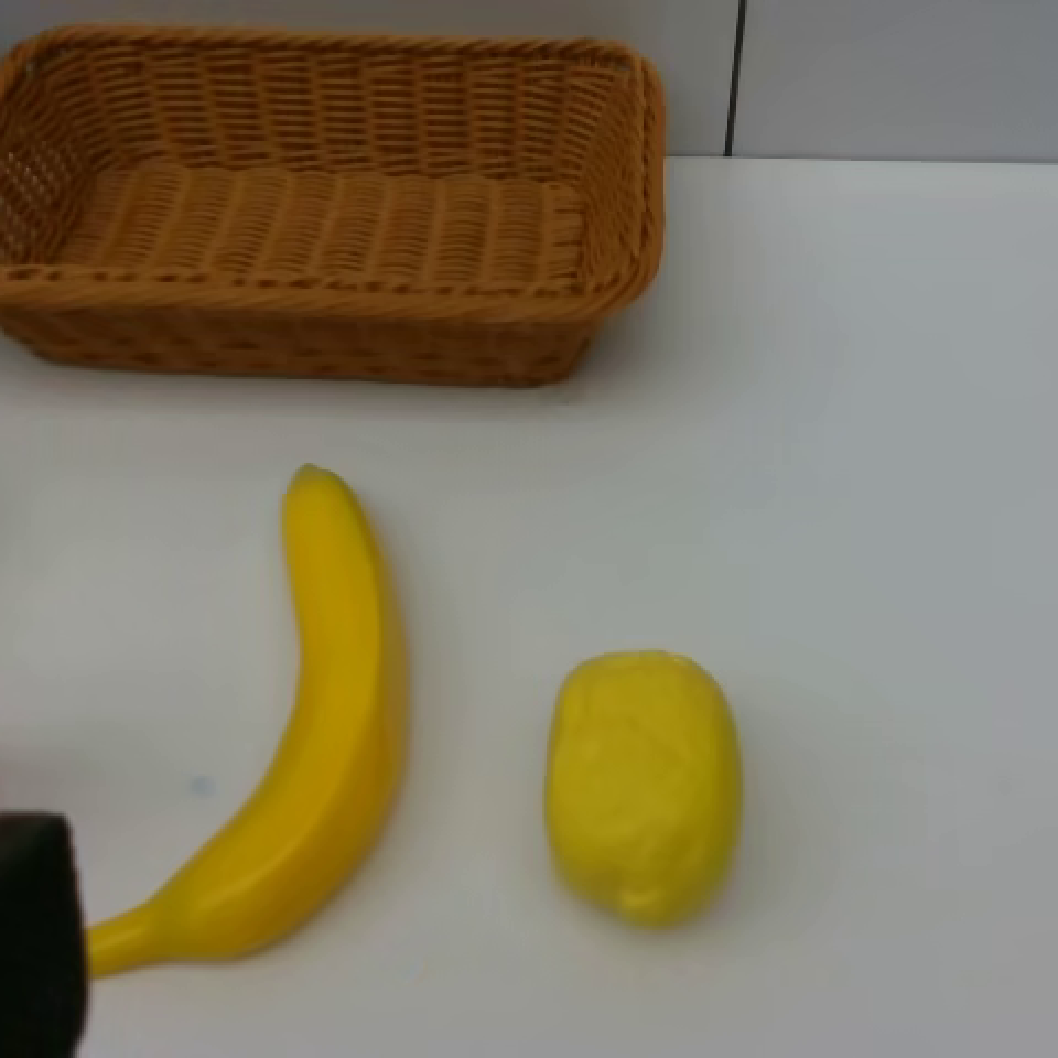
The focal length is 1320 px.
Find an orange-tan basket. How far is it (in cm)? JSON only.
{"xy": [155, 199], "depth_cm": 63.1}
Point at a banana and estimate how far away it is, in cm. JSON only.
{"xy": [300, 836], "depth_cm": 38.5}
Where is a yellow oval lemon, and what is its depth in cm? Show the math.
Location: (644, 750)
Edge pixels: (642, 653), (642, 924)
Apparent size = 924 - 653 = 271 px
True size ≈ 7.8 cm
Depth = focal length · true size / apparent size = 1320 · 7.8 / 271 = 38.0 cm
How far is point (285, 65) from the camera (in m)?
0.61
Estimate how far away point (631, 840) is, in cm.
36.0
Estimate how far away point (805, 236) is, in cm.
62.7
